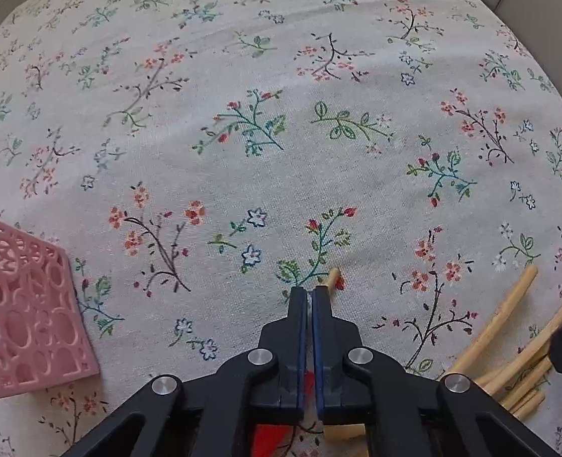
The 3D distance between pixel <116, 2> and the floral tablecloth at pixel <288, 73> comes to 20.9cm.
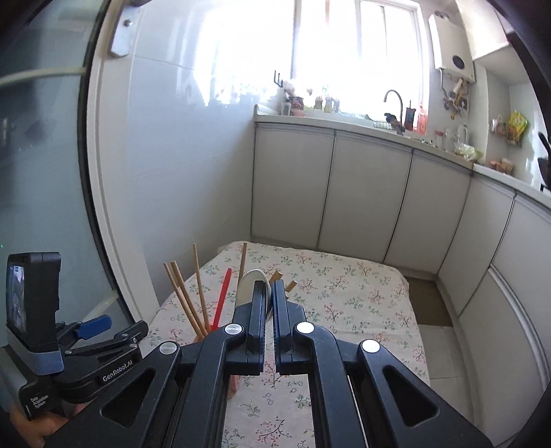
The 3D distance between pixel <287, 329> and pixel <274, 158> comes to 106.1cm.
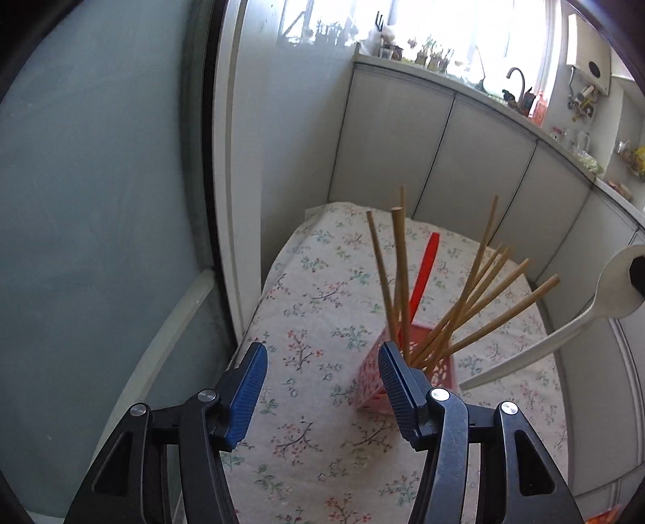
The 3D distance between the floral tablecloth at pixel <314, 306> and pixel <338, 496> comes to 26.2cm.
